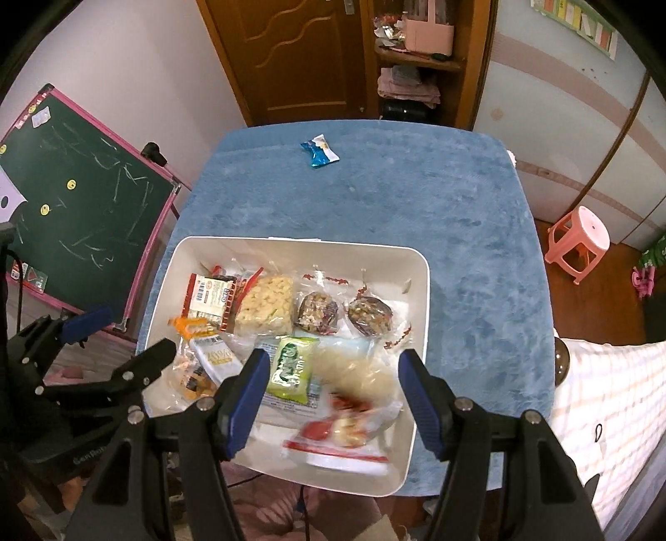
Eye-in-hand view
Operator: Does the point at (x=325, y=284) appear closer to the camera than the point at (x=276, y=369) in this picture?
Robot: No.
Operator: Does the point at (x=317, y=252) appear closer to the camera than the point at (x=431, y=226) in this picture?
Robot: Yes.
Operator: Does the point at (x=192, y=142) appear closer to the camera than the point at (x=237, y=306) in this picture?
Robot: No.
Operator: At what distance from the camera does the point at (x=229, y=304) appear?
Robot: 29.9 centimeters.
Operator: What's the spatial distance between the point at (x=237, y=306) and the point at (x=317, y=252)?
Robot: 12.0 centimeters.
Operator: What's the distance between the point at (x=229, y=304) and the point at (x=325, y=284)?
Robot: 12.5 centimeters.
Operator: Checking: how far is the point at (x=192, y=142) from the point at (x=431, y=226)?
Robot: 130.3 centimeters.
